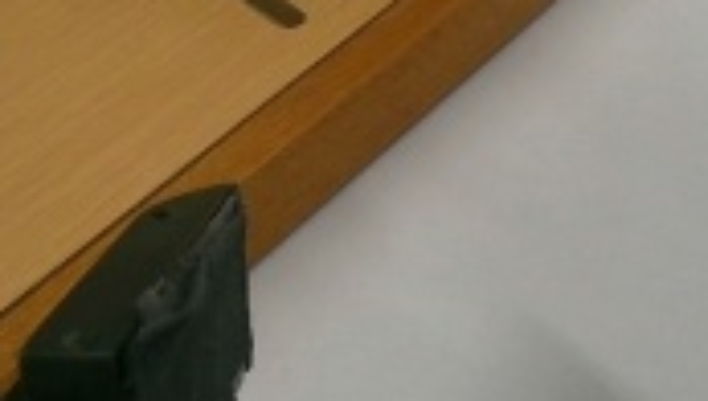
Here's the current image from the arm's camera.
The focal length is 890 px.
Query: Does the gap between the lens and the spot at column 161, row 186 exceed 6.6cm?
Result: Yep
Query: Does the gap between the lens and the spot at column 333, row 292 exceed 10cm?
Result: Yep
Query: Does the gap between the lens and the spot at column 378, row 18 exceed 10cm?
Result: Yep
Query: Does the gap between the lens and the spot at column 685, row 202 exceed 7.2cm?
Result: Yep
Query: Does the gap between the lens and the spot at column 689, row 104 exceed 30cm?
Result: Nope
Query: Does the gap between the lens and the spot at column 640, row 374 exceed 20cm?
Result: Nope
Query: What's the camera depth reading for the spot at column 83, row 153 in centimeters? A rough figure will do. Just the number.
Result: 15
